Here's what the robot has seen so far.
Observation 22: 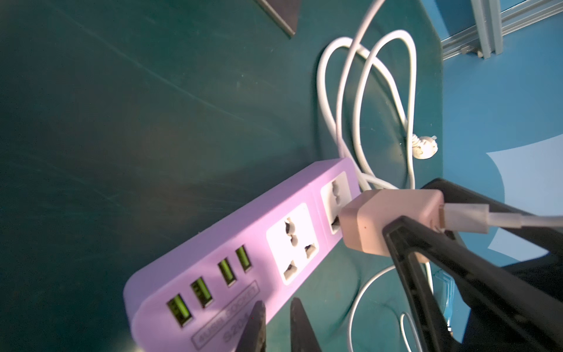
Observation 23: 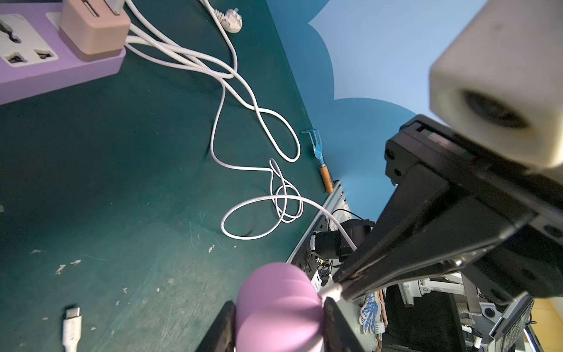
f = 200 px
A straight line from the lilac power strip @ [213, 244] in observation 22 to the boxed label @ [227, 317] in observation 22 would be three centimetres long.
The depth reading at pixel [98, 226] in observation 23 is nineteen centimetres.
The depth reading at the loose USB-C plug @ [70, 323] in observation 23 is sixteen centimetres.
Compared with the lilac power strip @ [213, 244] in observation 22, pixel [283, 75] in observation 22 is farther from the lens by six centimetres.
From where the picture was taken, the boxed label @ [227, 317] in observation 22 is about nine centimetres away.
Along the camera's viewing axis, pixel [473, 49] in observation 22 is forty-five centimetres out.
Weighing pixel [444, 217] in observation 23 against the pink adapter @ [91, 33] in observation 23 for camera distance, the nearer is pixel [444, 217] in observation 23.
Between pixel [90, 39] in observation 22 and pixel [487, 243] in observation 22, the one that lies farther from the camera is pixel [487, 243] in observation 22.
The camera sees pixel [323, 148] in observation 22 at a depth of eighteen centimetres.
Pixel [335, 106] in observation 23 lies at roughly sixty-one centimetres from the camera.
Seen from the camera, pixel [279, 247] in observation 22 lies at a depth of eleven centimetres.
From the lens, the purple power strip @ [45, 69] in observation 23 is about sixteen centimetres away.
